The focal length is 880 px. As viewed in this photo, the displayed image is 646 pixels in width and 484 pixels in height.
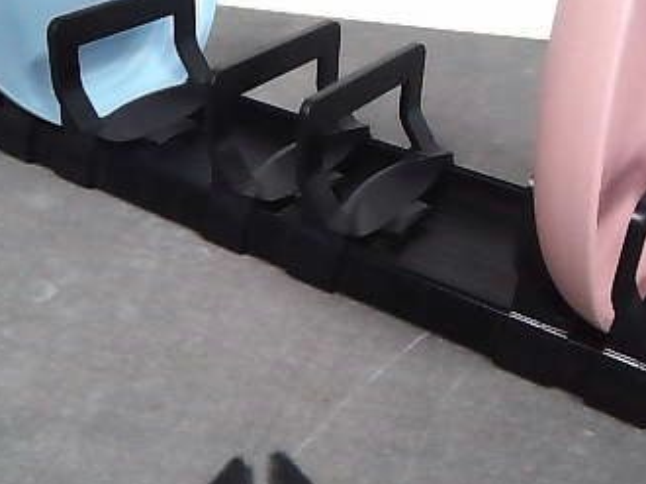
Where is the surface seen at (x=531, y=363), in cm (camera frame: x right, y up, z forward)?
(7.9, -4.6, 34.2)

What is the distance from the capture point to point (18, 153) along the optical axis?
1.510ft

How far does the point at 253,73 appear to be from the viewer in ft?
1.378

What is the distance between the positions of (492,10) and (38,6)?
374 millimetres

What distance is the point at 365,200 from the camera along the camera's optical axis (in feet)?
1.341

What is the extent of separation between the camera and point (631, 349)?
329mm

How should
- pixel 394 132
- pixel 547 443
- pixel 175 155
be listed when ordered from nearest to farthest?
pixel 547 443 < pixel 175 155 < pixel 394 132

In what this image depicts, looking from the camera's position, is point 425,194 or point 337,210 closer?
point 337,210

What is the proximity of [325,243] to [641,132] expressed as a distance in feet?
0.483

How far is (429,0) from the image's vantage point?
703 mm

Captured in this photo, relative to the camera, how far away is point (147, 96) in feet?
1.597

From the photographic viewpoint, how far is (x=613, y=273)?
327 millimetres

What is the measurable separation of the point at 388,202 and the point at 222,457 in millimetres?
169

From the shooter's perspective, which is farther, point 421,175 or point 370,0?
point 370,0

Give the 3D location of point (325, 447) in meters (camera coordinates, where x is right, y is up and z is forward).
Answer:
(0.001, -0.070, 0.300)

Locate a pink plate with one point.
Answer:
(639, 61)

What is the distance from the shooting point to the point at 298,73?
1.970ft

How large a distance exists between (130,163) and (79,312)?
98 mm
